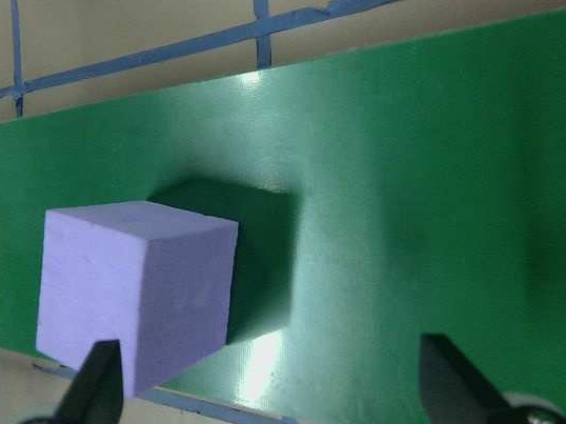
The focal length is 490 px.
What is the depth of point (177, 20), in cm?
32.5
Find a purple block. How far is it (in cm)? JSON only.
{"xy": [137, 271], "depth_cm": 17.5}
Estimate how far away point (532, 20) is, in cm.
15.8
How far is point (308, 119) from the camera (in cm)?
20.2
